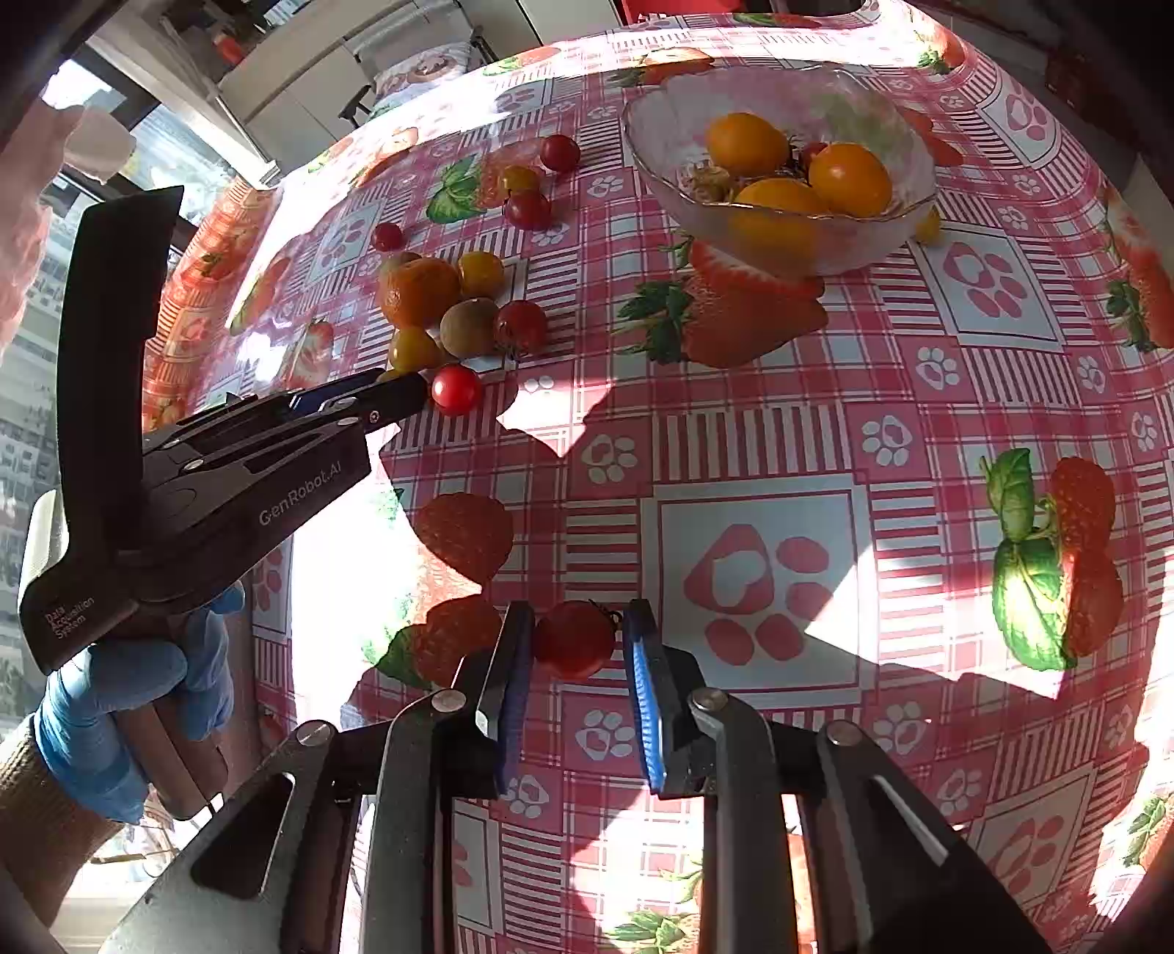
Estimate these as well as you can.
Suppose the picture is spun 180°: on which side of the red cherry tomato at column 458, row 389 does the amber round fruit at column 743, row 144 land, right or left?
left
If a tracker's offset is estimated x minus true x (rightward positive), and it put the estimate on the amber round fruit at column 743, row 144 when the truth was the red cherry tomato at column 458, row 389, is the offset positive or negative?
positive
